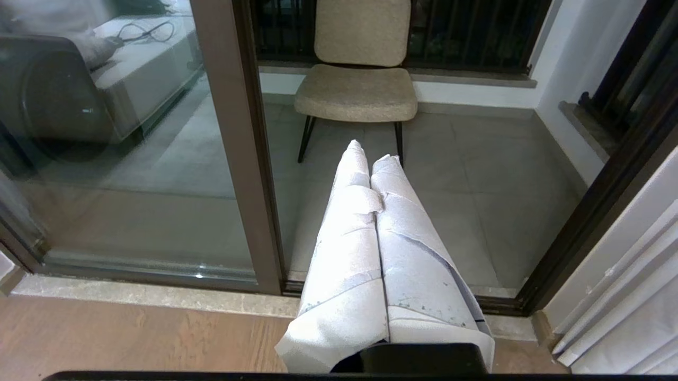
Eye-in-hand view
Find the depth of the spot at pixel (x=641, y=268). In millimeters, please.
834 millimeters
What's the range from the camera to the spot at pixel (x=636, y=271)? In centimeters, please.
84.8 centimeters
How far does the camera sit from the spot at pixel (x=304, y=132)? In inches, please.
84.3 inches
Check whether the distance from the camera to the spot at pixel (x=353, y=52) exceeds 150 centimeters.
Yes
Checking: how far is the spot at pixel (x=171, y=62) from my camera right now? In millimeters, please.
803 millimeters
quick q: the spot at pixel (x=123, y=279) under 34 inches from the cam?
No
